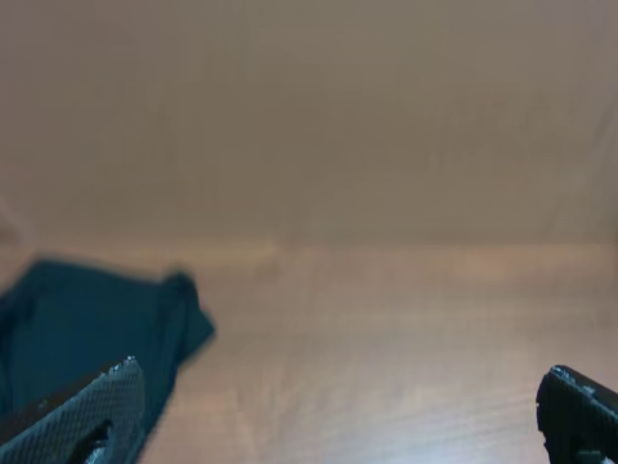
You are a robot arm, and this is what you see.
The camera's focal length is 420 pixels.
Between the spot at pixel (162, 38) and the spot at pixel (420, 303), how much farther out is the latter, in metres? -> Something like 0.108 metres.
Between the spot at pixel (274, 420) and the spot at pixel (308, 328), how much farther out is the latter, in metres? -> Something like 0.086 metres.
What depth would a depth sensor at the camera report for the spot at pixel (10, 353), in metres? -> Depth: 0.508 metres.
What distance is the spot at pixel (45, 56) from the camera at, in metres? -> I'd say 0.466 metres.
